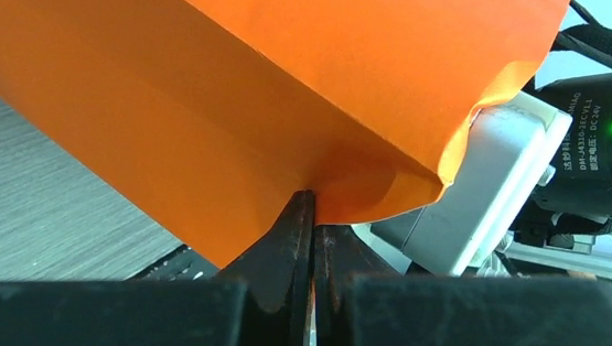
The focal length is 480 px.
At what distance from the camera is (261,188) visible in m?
0.14

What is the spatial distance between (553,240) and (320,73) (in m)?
0.20

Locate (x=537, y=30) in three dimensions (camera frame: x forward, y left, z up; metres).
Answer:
(0.110, -0.055, 0.034)

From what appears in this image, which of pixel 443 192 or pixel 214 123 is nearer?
pixel 443 192

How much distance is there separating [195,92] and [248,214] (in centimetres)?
4.3

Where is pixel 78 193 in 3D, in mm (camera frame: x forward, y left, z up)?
(325, 152, -13)

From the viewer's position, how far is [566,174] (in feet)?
0.58

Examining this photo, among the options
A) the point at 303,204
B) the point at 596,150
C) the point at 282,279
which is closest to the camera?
the point at 282,279

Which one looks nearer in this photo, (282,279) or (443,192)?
(282,279)

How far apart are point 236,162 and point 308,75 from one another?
0.04 metres

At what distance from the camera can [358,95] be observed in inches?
4.14

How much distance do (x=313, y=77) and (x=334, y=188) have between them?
3.2 centimetres

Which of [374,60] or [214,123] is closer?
[374,60]

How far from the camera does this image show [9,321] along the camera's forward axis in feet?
0.11

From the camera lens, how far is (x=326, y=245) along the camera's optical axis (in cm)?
9.8

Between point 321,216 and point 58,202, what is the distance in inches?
9.94

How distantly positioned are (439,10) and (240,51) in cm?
4.7

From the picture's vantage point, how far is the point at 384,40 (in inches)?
4.20

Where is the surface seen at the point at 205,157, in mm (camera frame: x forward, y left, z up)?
(144, 30, 5)

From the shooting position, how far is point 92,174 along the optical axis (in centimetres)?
33.2

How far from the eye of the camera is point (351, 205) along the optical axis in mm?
120

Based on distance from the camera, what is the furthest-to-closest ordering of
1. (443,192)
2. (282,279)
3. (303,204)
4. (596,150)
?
(596,150) > (303,204) > (443,192) > (282,279)

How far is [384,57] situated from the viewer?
0.11m
